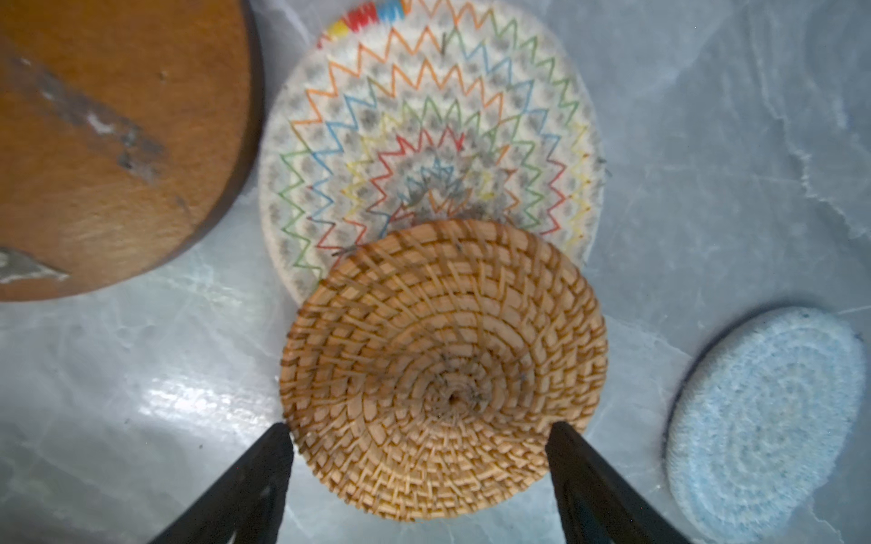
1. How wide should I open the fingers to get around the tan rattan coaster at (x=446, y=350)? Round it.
0.10 metres
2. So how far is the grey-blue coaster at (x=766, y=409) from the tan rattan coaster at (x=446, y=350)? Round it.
0.16 metres
